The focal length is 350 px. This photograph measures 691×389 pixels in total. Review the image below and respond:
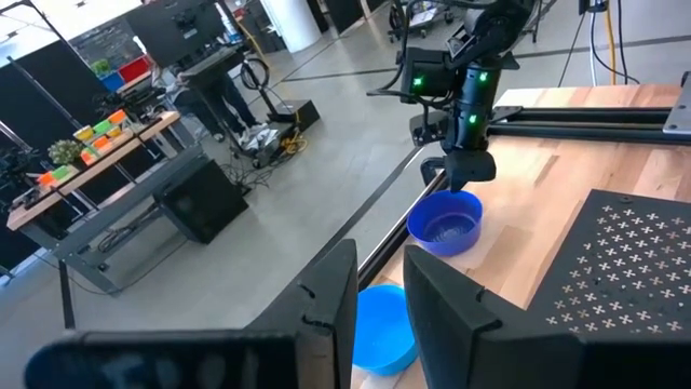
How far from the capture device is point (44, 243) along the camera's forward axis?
2282mm

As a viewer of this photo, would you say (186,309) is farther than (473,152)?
Yes

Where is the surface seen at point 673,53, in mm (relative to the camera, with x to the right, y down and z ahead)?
(1981, -879, 2114)

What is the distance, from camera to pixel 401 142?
8.525 feet

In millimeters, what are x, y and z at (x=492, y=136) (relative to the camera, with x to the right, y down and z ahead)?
(299, -126, 723)

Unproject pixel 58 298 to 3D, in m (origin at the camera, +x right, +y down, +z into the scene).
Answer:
(-2.496, 0.871, 2.975)

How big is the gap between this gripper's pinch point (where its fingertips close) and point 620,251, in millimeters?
274

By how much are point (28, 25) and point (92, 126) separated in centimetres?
136.6

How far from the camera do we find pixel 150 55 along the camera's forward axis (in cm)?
272.4

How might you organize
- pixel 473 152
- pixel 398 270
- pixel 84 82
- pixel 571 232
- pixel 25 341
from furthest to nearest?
pixel 84 82
pixel 25 341
pixel 398 270
pixel 473 152
pixel 571 232

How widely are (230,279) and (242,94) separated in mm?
2289

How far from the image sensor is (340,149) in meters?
2.92

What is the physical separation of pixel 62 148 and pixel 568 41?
12.264 feet

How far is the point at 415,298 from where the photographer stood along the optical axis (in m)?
0.09

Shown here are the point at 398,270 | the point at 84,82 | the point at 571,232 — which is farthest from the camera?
the point at 84,82

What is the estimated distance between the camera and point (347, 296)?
77mm

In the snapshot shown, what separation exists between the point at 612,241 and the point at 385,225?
5.544 ft

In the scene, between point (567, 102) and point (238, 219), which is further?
point (238, 219)

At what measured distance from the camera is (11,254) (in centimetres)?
375.3

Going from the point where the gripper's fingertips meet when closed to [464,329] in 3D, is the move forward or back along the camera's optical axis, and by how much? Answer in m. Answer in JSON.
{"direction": "back", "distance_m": 0.047}

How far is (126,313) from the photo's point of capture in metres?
2.39

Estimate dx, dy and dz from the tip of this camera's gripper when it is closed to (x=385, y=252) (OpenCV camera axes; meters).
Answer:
(0.053, 0.073, 0.482)

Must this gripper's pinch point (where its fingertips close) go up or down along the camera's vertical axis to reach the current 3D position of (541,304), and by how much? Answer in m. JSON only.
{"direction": "down", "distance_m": 0.066}

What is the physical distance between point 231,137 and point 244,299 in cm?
188.6

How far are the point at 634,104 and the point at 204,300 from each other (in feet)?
7.29

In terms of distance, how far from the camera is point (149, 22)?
261.1cm

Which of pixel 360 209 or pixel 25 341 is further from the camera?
pixel 25 341
